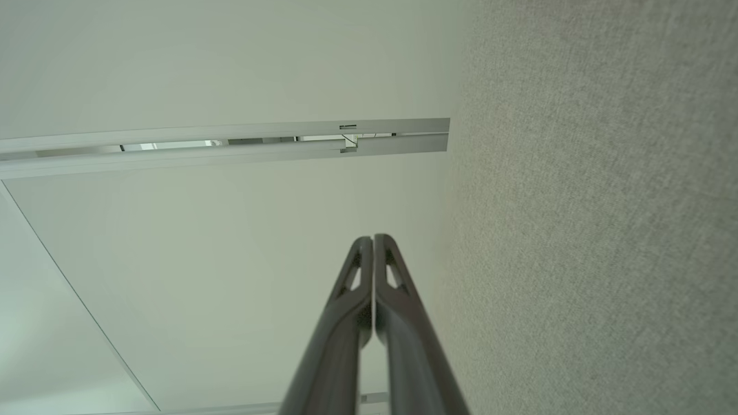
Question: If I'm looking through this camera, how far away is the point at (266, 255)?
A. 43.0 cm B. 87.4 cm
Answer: B

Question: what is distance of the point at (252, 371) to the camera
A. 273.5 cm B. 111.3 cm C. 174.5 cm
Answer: B

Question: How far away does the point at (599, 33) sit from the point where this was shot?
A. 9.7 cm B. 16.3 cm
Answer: B

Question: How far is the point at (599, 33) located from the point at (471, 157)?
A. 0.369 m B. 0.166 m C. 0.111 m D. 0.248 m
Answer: B

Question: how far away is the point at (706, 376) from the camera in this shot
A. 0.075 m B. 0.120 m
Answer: B

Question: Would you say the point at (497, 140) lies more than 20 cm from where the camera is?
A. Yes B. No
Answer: A

